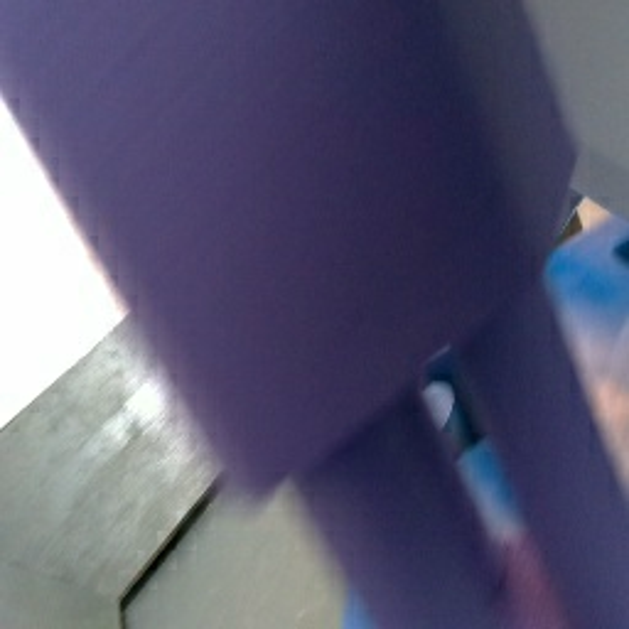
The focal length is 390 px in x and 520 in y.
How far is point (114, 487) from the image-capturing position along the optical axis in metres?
0.35

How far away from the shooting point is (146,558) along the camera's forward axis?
314mm

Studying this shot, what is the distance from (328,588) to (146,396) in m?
0.27

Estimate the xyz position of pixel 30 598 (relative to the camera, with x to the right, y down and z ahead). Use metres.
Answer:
(-0.203, 0.155, 0.280)

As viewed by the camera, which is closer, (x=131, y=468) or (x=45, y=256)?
(x=131, y=468)

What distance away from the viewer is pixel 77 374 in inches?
16.14

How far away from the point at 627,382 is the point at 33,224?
1.952ft

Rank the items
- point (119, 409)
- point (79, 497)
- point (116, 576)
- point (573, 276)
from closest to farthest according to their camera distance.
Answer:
point (573, 276), point (116, 576), point (79, 497), point (119, 409)

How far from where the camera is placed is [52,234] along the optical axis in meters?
0.50

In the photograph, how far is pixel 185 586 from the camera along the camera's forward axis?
27.4 cm

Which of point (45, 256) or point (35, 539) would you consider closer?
point (35, 539)

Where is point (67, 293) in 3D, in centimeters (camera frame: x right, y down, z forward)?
(-31.8, -2.4, 50.7)

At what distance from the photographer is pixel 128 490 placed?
345 mm

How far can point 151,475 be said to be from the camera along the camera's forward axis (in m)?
0.35

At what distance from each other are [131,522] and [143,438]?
2.33 inches

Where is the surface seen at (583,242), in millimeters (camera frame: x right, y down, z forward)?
(113, -23, 155)

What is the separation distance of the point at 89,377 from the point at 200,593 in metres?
0.24

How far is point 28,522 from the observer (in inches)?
13.19

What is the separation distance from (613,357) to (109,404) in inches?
16.03

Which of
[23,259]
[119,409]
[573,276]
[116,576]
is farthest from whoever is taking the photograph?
[23,259]

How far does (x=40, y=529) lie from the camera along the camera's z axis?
1.086ft

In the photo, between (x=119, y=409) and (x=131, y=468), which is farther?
(x=119, y=409)

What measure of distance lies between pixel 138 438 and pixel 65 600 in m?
0.11
